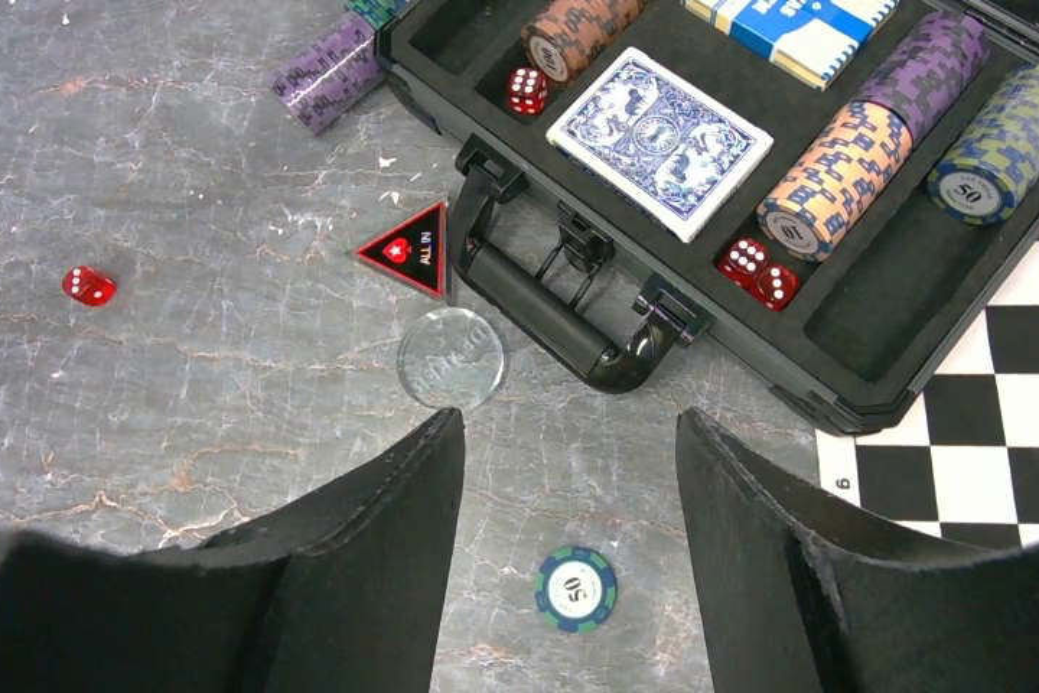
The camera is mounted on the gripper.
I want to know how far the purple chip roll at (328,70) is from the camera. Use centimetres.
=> 35.7 cm
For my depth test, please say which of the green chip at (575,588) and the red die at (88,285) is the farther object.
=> The red die
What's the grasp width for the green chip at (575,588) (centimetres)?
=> 4.1 cm
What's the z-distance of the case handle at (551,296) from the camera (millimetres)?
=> 325 mm
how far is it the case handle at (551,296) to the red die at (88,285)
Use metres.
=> 0.270 m
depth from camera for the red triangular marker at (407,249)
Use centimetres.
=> 35.6 cm
